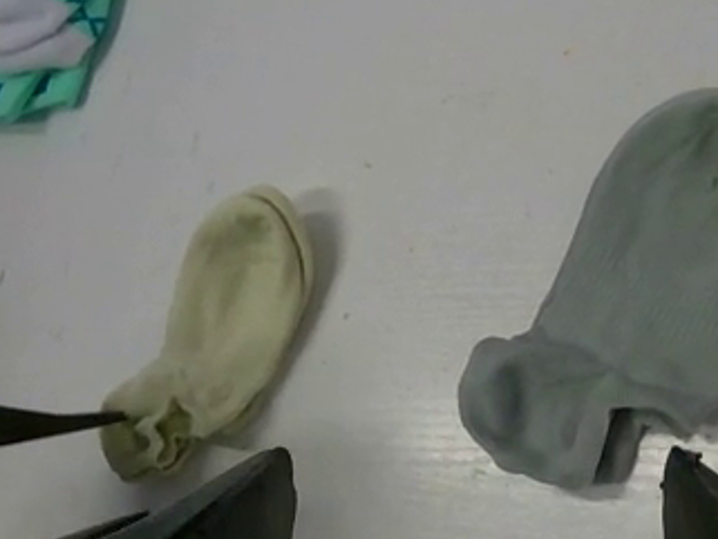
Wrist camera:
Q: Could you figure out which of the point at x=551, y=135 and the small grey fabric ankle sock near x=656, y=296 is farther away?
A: point at x=551, y=135
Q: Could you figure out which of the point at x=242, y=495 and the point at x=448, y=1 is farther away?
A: point at x=448, y=1
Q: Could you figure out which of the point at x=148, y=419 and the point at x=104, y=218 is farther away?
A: point at x=104, y=218
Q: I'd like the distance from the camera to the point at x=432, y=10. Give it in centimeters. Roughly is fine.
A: 44
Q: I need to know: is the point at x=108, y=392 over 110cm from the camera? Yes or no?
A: No.
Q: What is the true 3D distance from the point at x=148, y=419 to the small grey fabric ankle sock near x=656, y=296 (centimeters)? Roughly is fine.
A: 25
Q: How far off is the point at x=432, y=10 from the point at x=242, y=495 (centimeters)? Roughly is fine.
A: 35
